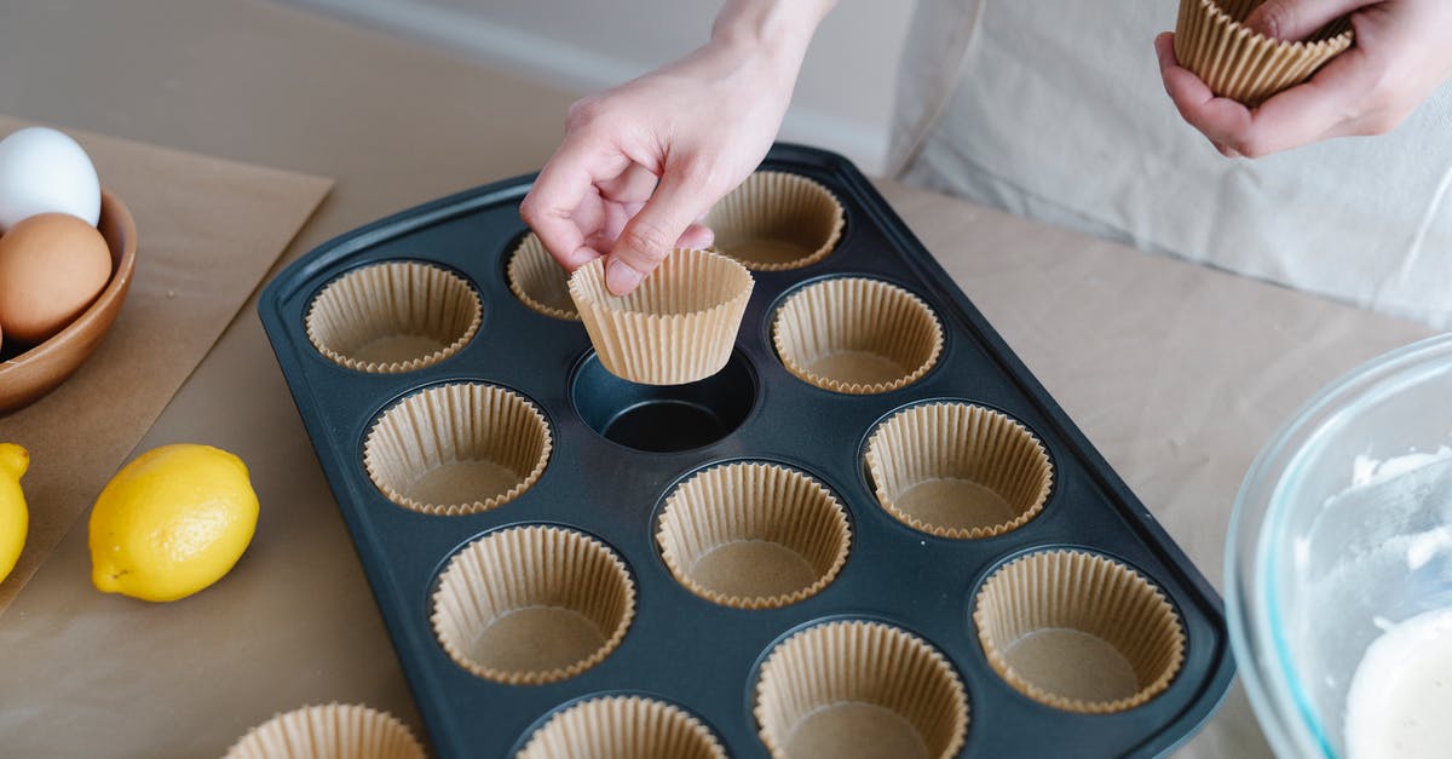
The depth of the brown paper cupcake liner at (x=533, y=605) is 656 mm.
The brown paper cupcake liner at (x=533, y=605) measures 70 mm across.
Edge to edge, the pleated paper liner at (x=1079, y=631) spans 73 mm.
To fit around the lemon at (x=172, y=522), the fingers should spread 64 mm.
